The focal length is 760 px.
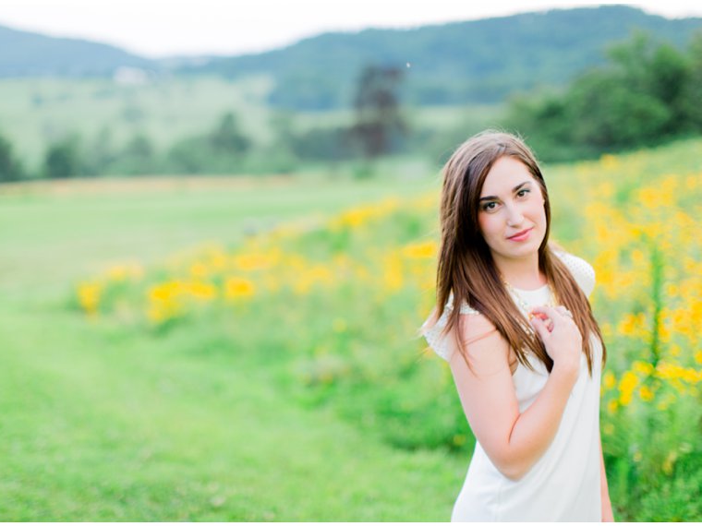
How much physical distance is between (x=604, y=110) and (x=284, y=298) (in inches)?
132

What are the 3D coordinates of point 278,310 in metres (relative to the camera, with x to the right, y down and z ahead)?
(-0.62, 0.40, 6.46)

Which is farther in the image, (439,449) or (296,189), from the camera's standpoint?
(296,189)

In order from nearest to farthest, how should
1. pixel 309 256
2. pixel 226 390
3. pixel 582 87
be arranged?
pixel 226 390 → pixel 582 87 → pixel 309 256

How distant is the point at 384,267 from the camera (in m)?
6.62

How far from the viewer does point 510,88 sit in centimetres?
975

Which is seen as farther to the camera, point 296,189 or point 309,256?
point 296,189

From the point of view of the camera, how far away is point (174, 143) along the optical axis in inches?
710

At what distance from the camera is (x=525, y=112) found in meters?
9.13

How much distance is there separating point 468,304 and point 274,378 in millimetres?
3791

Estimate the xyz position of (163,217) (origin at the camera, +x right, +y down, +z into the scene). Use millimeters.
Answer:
(-3794, -923, 15312)

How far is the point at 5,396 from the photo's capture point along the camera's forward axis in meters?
4.50

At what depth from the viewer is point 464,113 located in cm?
1299

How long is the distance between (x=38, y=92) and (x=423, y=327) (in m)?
13.7

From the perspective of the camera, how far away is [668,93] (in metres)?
5.74

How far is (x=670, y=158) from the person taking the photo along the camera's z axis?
6.04 meters

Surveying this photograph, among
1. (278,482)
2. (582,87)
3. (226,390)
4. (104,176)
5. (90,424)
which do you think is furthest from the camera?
(104,176)

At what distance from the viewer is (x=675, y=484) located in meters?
2.67

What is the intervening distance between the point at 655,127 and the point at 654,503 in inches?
167

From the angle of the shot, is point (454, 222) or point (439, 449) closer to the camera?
point (454, 222)

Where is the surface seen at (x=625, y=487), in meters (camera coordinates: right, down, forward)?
(1.02, 0.84, 2.84)

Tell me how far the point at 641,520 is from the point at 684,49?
3564 mm

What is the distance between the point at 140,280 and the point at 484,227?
702cm
